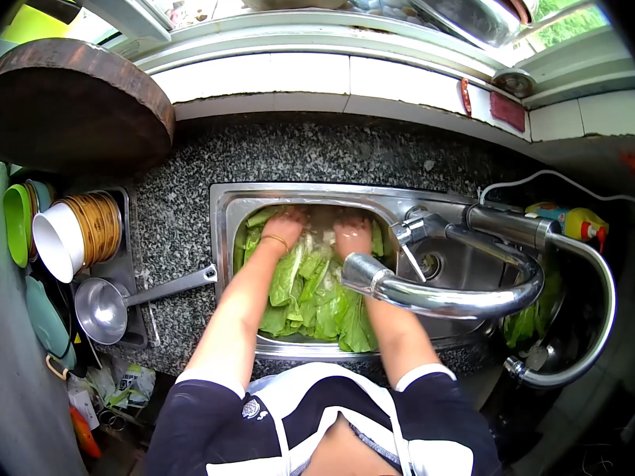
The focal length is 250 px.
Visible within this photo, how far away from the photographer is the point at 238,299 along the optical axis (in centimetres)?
33.4

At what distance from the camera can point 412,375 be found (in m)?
0.277

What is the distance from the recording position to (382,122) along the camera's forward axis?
0.368m

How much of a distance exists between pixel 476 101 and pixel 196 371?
525 millimetres

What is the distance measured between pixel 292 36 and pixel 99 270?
0.676 meters

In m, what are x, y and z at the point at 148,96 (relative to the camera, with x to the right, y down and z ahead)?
(-0.184, -0.161, 0.189)

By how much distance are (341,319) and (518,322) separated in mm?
441

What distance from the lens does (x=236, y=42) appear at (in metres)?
0.239

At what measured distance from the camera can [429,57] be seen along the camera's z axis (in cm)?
24.2

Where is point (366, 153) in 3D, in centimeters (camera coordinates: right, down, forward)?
(8.9, -15.2, 41.8)

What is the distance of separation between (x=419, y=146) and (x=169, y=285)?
0.549 metres

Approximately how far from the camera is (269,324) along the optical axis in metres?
0.504

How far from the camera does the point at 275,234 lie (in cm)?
51.4

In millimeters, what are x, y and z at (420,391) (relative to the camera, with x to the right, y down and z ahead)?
(135, 197, 251)

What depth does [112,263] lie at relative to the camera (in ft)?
1.495

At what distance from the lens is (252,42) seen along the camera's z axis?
0.241 meters

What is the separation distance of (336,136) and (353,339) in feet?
1.340

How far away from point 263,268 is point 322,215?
200mm
